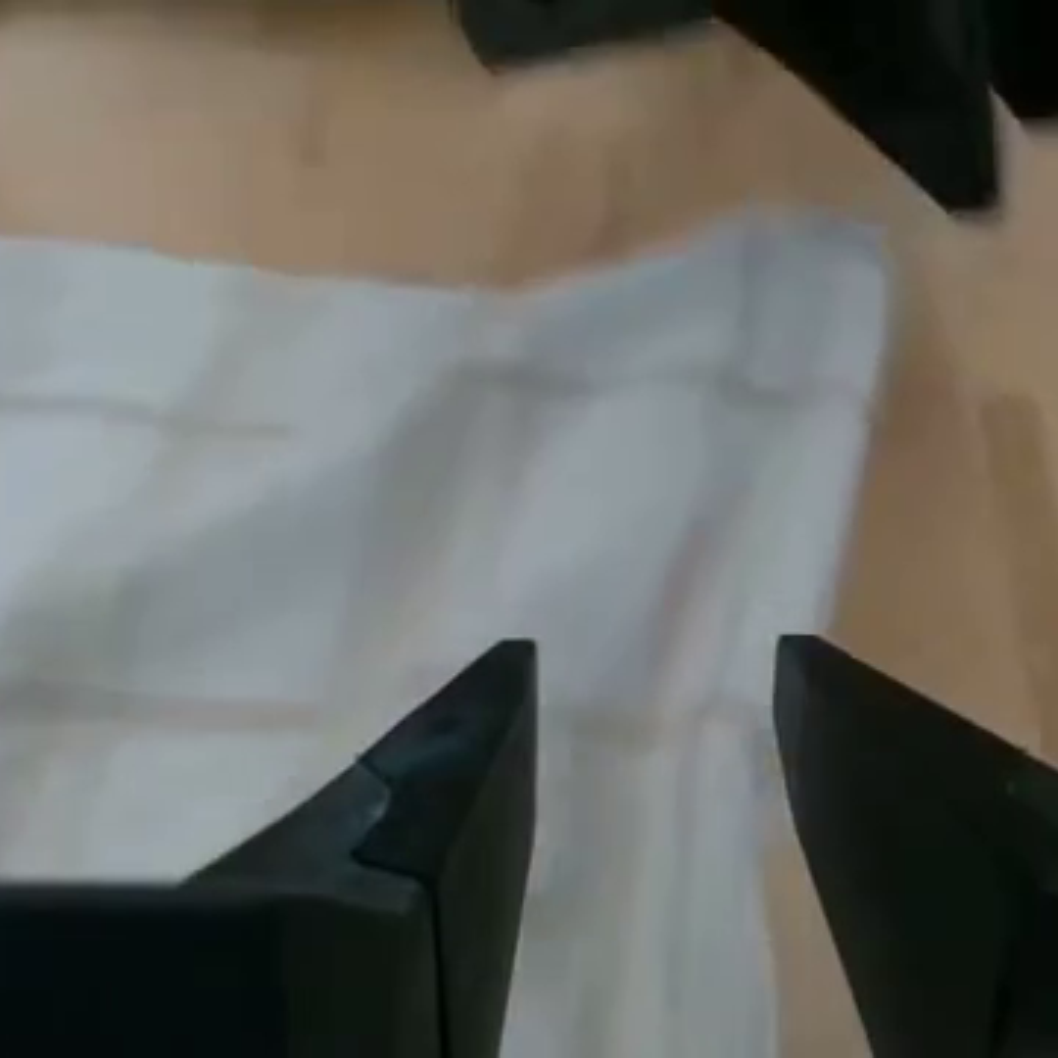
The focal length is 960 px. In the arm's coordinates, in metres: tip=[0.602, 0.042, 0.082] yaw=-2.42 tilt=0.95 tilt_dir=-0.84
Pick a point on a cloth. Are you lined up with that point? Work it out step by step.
Cloth: at (72, 501)
Where the gripper would land, going straight down: (631, 865)
Gap right in the picture ≈ -0.122 m
Gap up in the picture ≈ 0.077 m
Picture right, in the arm's axes = (cos(yaw), sin(yaw)) = (cos(-2.42), sin(-2.42)) = (-0.751, -0.661)
Picture up, in the arm's axes = (-sin(yaw), cos(yaw)) = (0.661, -0.751)
Move = gap right × picture right + gap up × picture up = -0.122 × (-0.751, -0.661) + 0.077 × (0.661, -0.751) = (0.143, 0.023) m
New position = tip + move = (0.602, 0.042) + (0.143, 0.023) = (0.745, 0.065) m
Length of the move = √(0.143² + 0.023²) = 0.145 m
Lined up (within 0.02 m)? 0.145 ≥ 0.02, so no
